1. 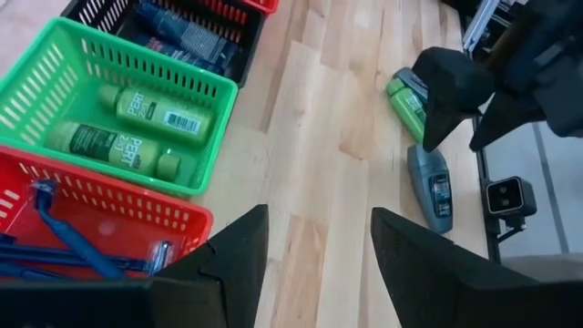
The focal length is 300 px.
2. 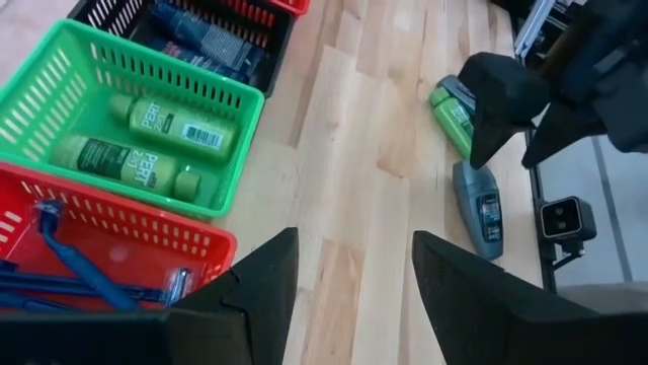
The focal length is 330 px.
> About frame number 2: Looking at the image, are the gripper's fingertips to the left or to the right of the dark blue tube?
Right
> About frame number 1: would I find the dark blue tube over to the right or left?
Left
